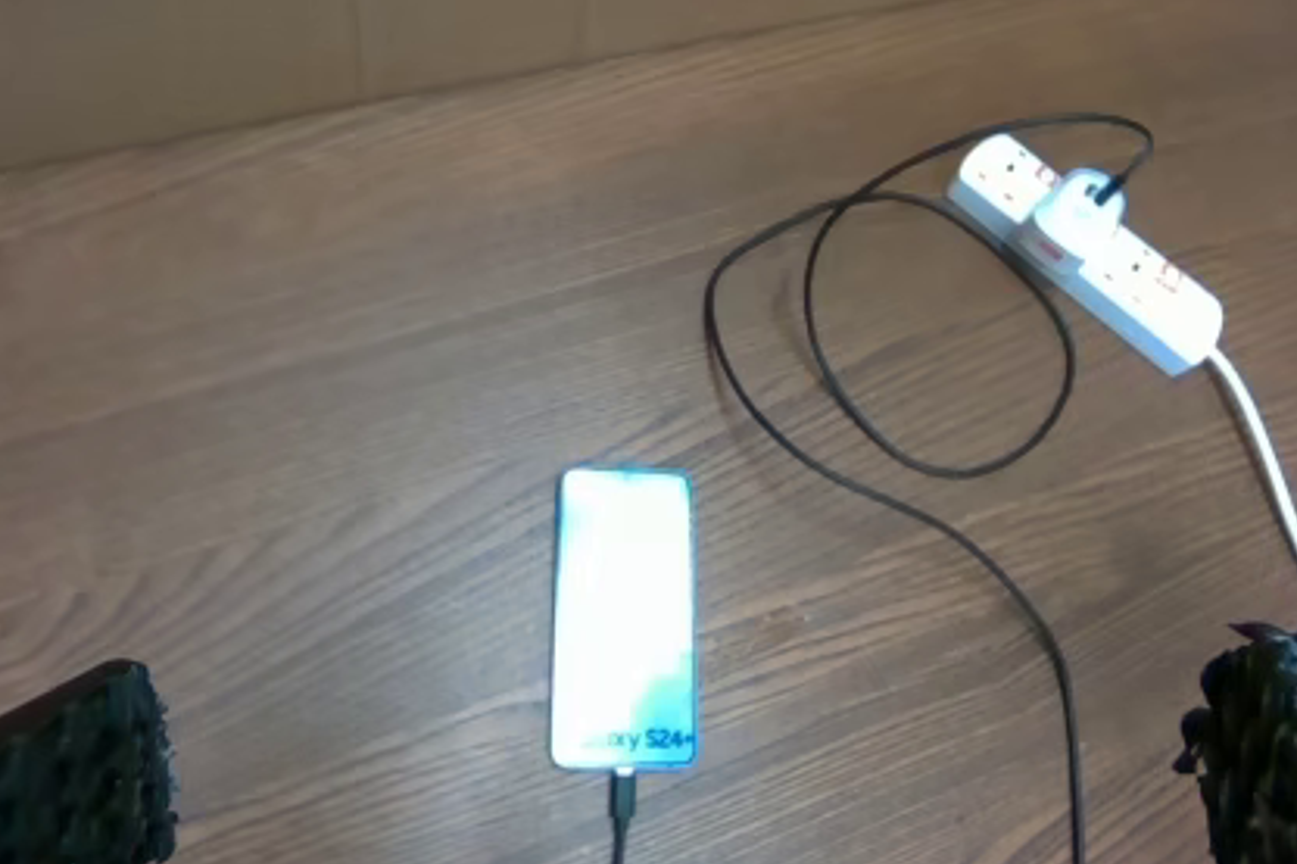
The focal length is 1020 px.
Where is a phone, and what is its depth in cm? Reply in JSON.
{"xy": [625, 637], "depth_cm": 54.1}
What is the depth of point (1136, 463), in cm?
65.9
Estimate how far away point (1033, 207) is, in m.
0.672
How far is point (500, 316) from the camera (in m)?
0.612
